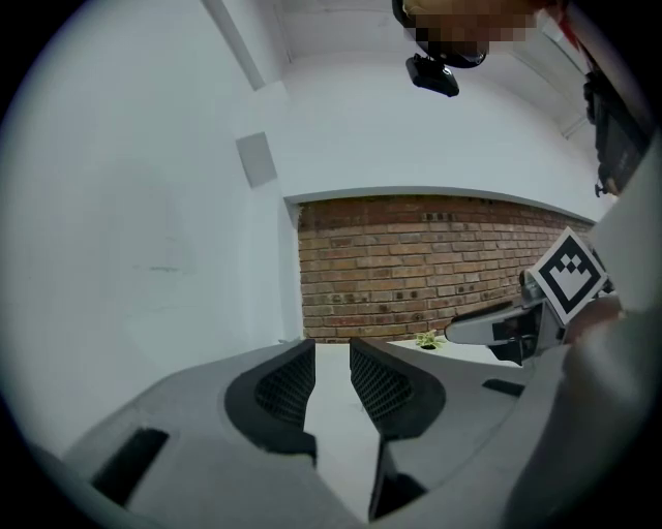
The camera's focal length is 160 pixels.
Question: How far away does pixel [356, 312] sit from the point where this was shot? Report lengths in inches. Number only.
Answer: 29.8

Question: How far away does pixel [223, 280] sit from the point where this was shot? Report lengths in inches. Number only.
Answer: 18.8

Question: How far away does pixel [417, 301] sit from the point where this was shot? Report lengths in inches. Number only.
Answer: 28.7

Question: How far away does pixel [387, 226] sit from the point where this was shot? Report lengths in inches. Number only.
Answer: 30.4

Question: How far away does pixel [227, 379] sit from the point where this was shot? Report lengths in inches. Number only.
Answer: 1.9

